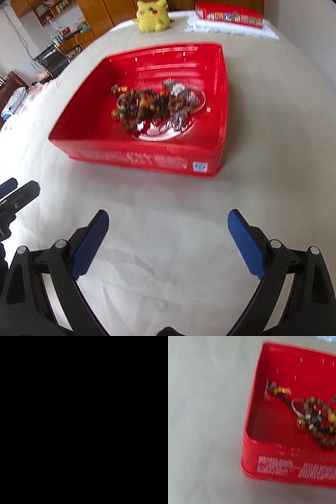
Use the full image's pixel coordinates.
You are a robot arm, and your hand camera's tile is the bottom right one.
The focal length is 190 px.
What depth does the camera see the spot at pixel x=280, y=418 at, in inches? 10.8
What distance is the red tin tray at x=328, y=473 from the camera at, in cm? 17.6
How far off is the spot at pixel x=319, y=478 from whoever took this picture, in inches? 7.3
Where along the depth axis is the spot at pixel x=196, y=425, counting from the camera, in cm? 25.4
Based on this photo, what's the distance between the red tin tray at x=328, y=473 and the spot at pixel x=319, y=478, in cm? 1.5
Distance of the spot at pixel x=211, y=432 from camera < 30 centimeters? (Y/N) Y
